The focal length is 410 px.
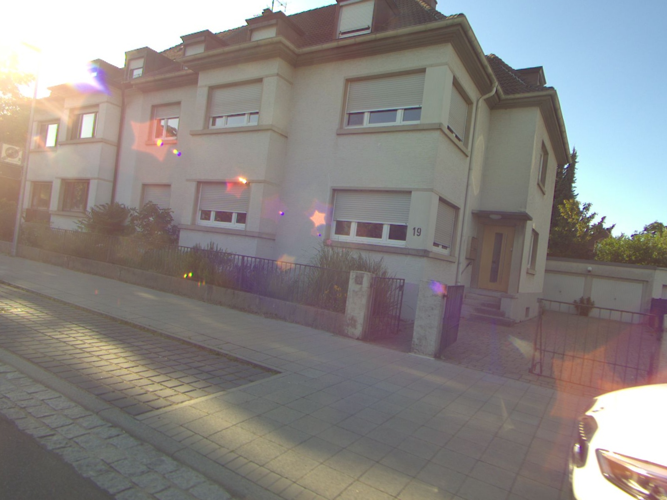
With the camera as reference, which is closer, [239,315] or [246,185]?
[239,315]

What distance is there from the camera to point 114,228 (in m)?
16.9

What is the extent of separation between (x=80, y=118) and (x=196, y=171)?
874 cm

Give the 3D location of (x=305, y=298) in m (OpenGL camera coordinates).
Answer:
(-0.62, -1.06, -9.40)

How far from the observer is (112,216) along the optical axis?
56.5 feet

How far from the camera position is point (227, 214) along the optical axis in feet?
52.5

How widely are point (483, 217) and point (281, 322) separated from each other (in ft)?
26.9

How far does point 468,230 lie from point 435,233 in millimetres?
2801

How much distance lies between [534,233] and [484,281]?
3360 millimetres

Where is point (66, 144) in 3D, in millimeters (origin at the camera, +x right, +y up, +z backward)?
(-11609, 4402, -18812)

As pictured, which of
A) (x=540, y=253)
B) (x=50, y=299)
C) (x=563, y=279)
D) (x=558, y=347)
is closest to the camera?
(x=50, y=299)

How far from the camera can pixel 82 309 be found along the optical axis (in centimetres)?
769

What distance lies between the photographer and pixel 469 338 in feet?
29.5

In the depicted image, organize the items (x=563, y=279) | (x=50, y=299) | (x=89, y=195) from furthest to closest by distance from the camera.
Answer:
(x=563, y=279) > (x=89, y=195) > (x=50, y=299)

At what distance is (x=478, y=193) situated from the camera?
1325 centimetres

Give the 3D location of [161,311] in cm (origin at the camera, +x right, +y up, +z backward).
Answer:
(-329, -115, -811)

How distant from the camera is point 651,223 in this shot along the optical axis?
129 feet

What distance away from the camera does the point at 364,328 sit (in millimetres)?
7355

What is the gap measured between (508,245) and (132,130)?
49.8 ft

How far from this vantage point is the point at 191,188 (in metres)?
13.9

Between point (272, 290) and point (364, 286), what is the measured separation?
2691 millimetres

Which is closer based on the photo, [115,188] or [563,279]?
[115,188]

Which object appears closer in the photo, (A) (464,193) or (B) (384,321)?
(B) (384,321)
